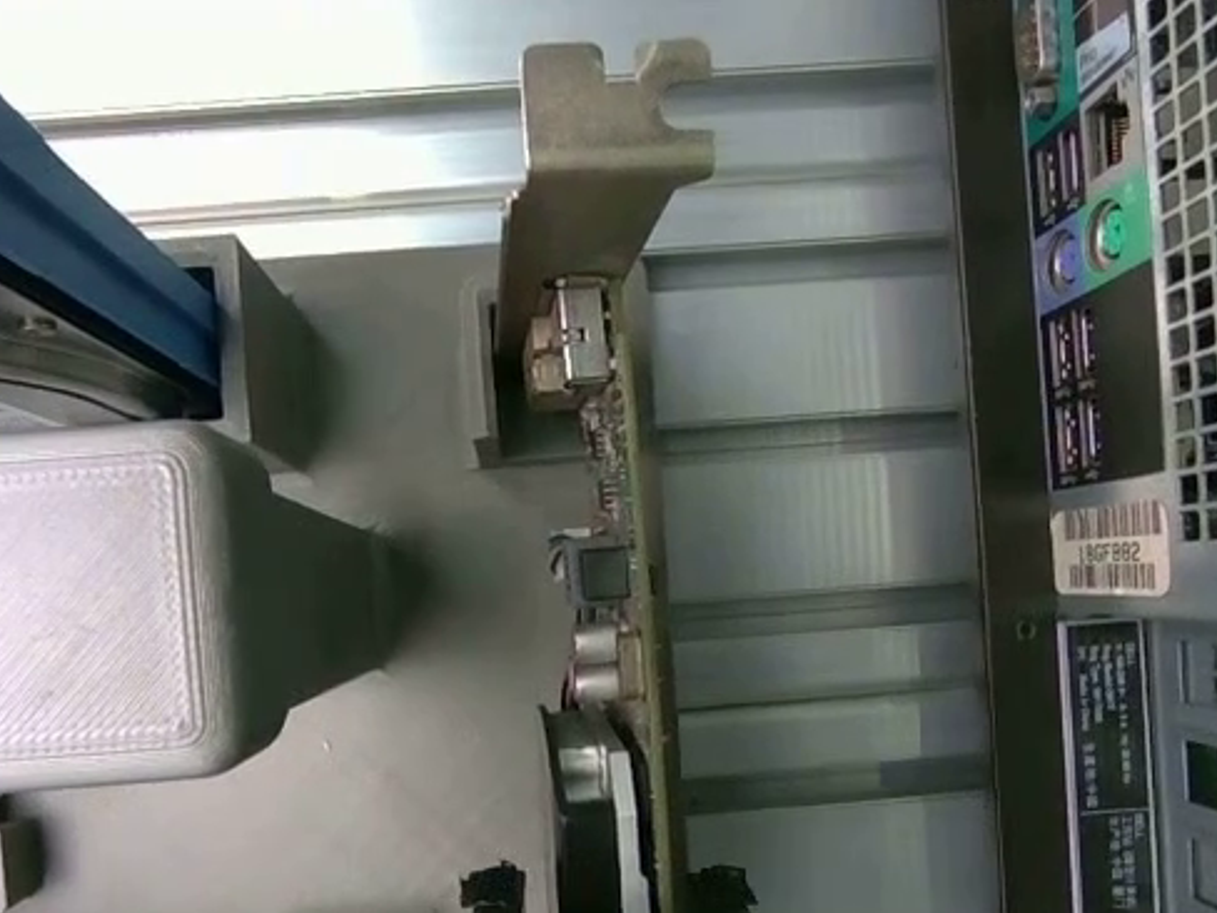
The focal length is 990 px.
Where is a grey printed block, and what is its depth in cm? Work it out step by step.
Position in the image: (66, 604)
Endpoints: (136, 424), (165, 779)
Size in the image = √((165 - 136)² + (779 - 424)²) = 356 px
Real size ≈ 2.8 cm
Distance from the camera = focal length × real size / size in the image = 990 × 2.8 / 356 = 7.8 cm
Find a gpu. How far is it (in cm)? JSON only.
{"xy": [624, 742], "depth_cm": 14.6}
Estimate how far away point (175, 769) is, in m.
0.08
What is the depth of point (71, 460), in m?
0.07
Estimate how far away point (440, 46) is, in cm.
22.0
